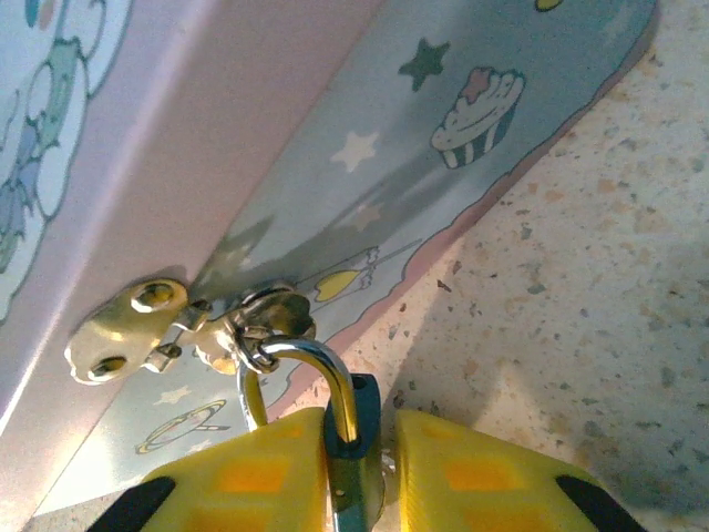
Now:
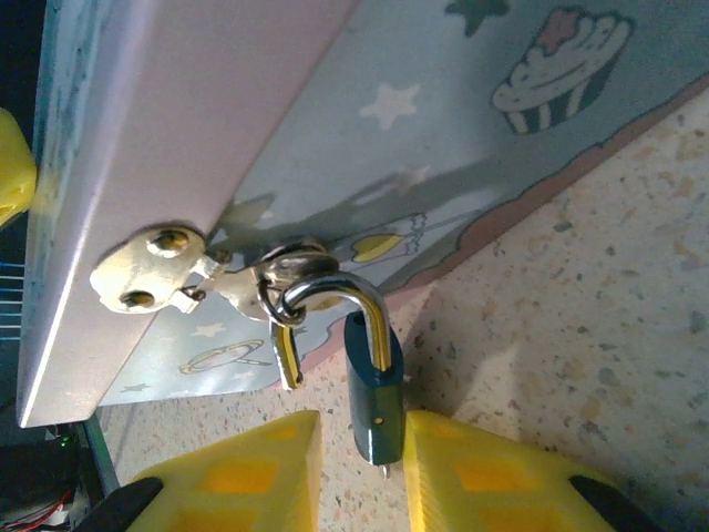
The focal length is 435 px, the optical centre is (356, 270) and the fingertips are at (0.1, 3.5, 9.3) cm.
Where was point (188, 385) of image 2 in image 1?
[142, 466]
